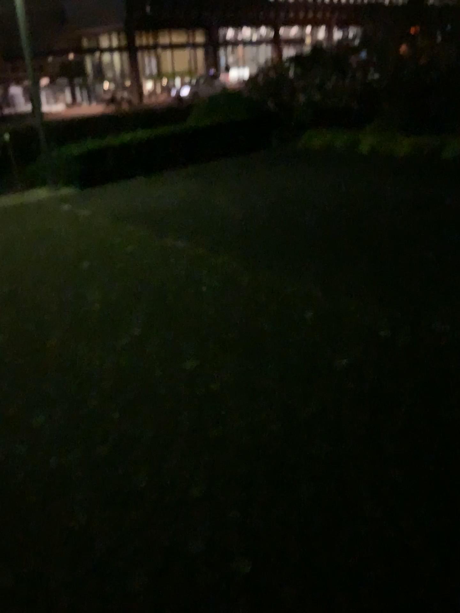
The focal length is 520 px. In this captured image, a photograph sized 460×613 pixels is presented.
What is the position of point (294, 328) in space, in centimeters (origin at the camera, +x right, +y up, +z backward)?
(44, -19, -348)

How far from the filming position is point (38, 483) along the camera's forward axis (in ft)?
7.68

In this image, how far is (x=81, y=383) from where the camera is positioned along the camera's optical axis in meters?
3.05

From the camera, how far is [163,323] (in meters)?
3.68

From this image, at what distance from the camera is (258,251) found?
16.1ft

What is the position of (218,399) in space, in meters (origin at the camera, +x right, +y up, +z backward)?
(-0.06, -0.54, -2.82)

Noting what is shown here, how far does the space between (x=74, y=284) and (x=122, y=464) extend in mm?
2369

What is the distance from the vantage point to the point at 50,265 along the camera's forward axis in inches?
196

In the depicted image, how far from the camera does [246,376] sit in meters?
3.01

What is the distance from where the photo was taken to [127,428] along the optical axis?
2.65 metres

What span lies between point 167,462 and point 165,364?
857 millimetres

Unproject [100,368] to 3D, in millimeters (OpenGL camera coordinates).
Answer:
(-786, -422, -3180)

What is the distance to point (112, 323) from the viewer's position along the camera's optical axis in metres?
3.72

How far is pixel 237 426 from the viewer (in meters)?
2.61

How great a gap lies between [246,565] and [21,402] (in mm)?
1647
